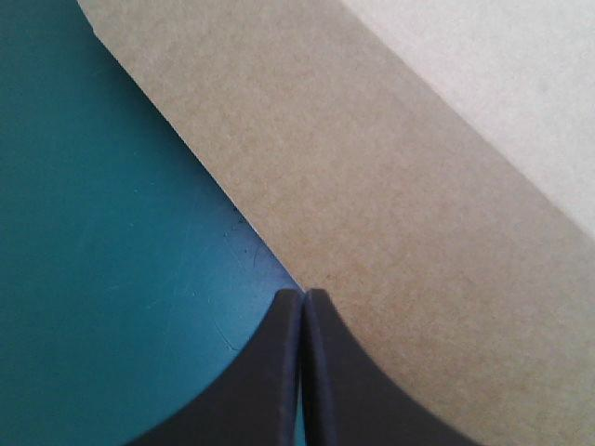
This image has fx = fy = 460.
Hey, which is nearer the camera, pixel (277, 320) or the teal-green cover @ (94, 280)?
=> Checking pixel (277, 320) against the teal-green cover @ (94, 280), the one with less depth is pixel (277, 320).
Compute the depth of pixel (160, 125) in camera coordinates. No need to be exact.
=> The estimated depth of pixel (160, 125) from the camera is 27 cm.
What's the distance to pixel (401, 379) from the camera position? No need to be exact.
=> In camera coordinates, pixel (401, 379) has a depth of 18 cm.
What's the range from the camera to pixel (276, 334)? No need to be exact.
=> Measured from the camera, pixel (276, 334) is 9 cm away.
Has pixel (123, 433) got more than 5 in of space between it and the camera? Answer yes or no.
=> Yes.
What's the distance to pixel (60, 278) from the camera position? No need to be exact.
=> The camera sees pixel (60, 278) at a depth of 25 cm.
